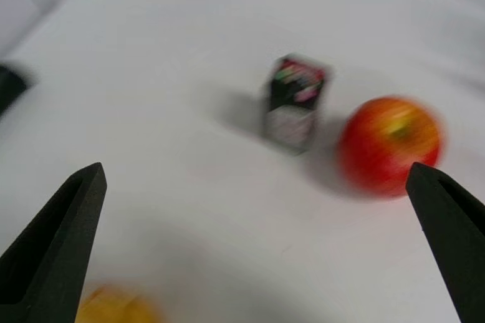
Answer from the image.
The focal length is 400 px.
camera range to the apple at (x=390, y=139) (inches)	11.8
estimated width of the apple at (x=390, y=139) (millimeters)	72
